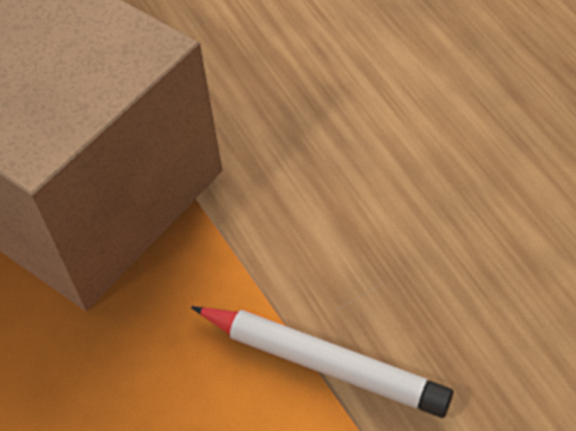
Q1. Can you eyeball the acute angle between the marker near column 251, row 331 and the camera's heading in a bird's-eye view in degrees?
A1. 61°

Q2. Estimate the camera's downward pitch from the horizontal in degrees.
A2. 56°

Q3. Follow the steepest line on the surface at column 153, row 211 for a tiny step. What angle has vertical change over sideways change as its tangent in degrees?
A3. 90°

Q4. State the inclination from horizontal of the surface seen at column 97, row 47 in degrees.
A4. 0°

